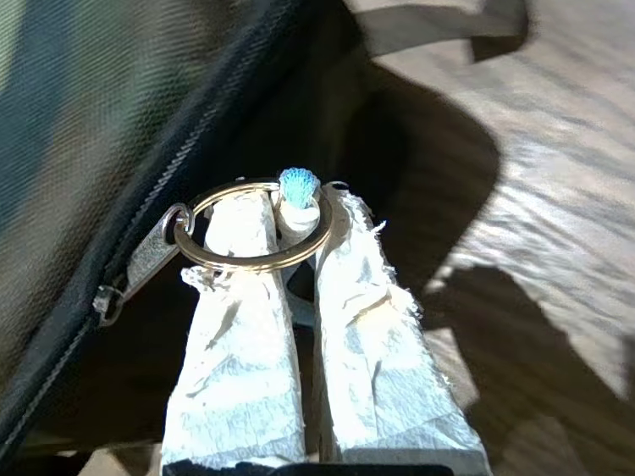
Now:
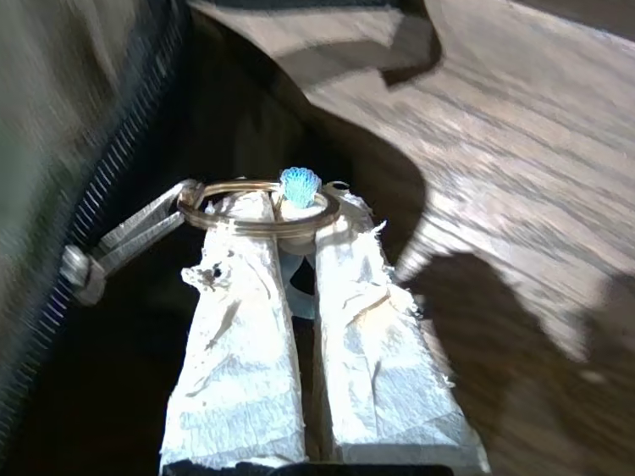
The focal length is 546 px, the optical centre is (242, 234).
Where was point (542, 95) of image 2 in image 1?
[632, 65]
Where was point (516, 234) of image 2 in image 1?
[583, 206]
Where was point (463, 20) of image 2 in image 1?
out of view
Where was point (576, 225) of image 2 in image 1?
out of view
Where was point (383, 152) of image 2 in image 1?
[456, 112]
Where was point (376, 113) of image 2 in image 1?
[453, 73]
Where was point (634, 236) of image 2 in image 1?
out of view
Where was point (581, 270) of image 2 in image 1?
out of view
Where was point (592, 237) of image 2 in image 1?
out of view
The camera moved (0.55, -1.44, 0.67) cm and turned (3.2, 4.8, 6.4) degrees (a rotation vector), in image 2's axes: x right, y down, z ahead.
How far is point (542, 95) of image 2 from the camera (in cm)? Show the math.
Match in image 1: (632, 65)
Lens distortion: too large to triangulate
Depth by eye ~ 23.6 cm
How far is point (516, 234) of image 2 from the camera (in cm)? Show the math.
Match in image 1: (583, 206)
Lens distortion: too large to triangulate
Depth by eye ~ 23.9 cm
